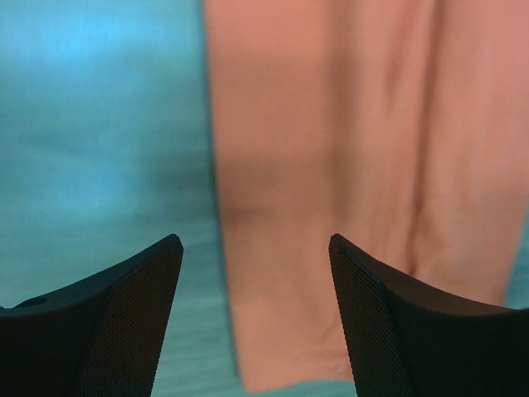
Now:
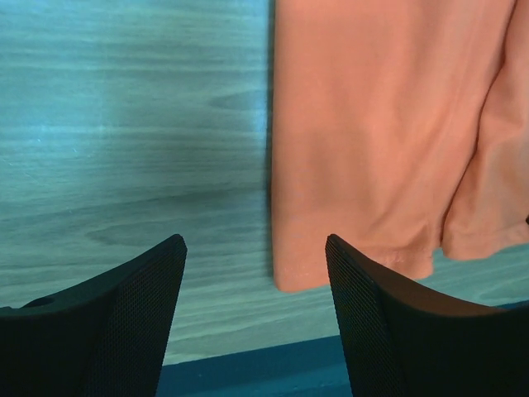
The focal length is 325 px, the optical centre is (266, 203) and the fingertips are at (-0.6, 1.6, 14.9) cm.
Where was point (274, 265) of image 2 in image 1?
[239, 363]
